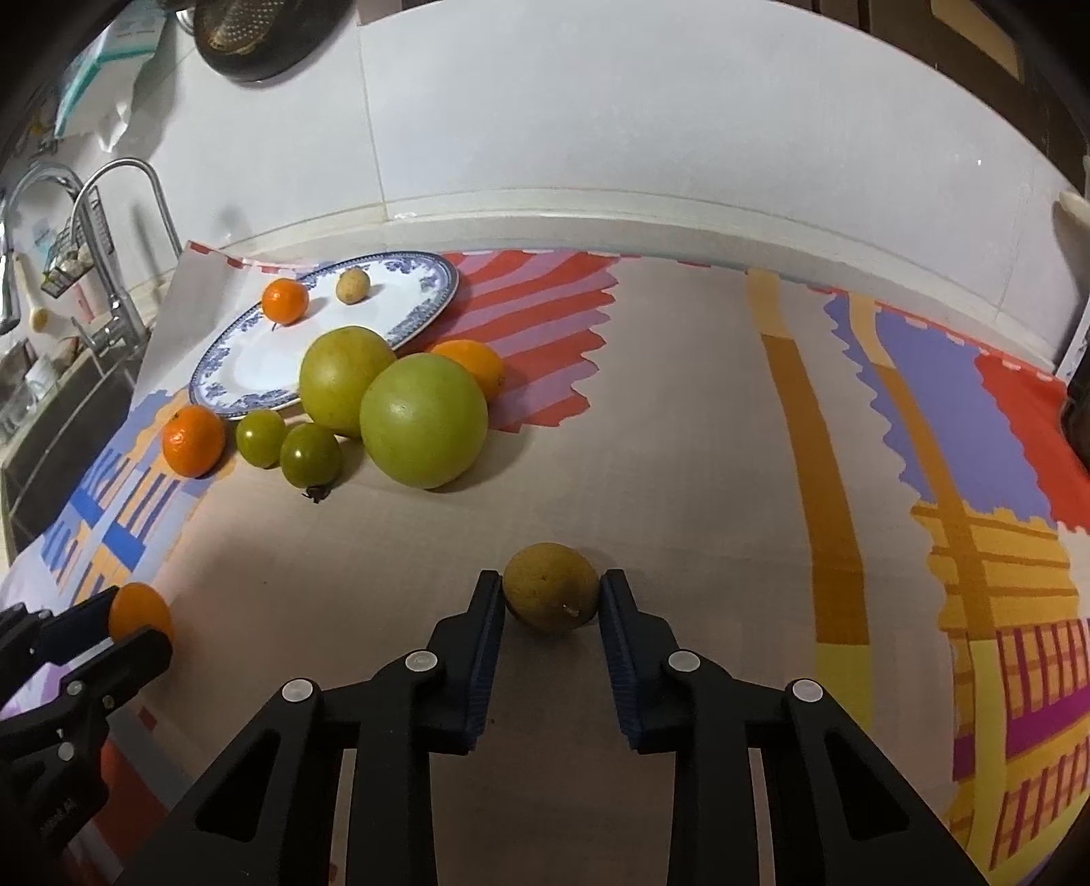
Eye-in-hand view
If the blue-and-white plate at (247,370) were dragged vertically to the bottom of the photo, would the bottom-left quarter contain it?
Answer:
Yes
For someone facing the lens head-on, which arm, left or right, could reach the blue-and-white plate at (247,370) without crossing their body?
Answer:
Right
